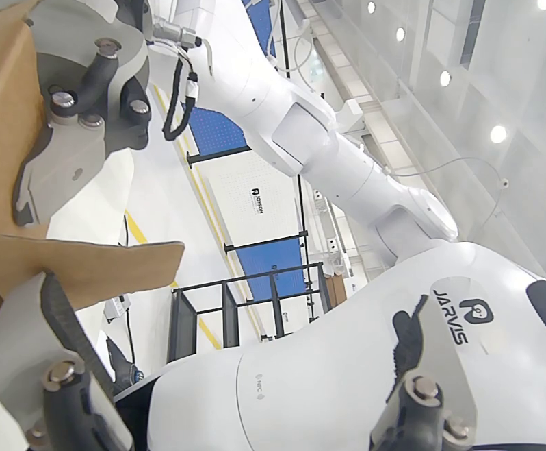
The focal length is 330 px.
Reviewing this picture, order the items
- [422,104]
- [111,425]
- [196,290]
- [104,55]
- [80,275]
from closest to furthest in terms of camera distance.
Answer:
[111,425] < [80,275] < [104,55] < [196,290] < [422,104]

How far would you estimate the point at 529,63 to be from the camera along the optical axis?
3375 mm

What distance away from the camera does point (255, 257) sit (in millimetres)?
4048

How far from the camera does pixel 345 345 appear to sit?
0.438 metres

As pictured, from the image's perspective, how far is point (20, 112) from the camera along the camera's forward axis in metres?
0.109

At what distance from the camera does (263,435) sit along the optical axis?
43.5 centimetres

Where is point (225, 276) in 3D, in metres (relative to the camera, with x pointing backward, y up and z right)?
(-4.078, -0.637, -0.598)

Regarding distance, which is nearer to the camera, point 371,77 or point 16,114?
point 16,114

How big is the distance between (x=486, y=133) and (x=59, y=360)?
15.838 ft

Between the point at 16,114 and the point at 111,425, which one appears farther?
the point at 16,114

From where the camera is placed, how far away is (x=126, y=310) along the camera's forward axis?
159.5 centimetres

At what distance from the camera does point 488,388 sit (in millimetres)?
320

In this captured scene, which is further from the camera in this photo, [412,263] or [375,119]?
[375,119]

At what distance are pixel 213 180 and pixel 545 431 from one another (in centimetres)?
361.8

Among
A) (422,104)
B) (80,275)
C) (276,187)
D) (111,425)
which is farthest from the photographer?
(422,104)

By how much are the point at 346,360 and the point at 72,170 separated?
0.401 m

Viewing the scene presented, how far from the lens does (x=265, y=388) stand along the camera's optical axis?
45.9 cm

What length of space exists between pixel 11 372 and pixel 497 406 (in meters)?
0.410

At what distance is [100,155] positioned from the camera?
142mm

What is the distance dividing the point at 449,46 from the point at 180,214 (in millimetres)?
3836

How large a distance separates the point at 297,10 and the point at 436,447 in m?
7.052

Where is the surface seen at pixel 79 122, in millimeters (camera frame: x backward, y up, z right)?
(-135, 42, -79)

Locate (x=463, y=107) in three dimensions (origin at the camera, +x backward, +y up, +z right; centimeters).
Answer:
(-429.0, 141.4, 229.9)
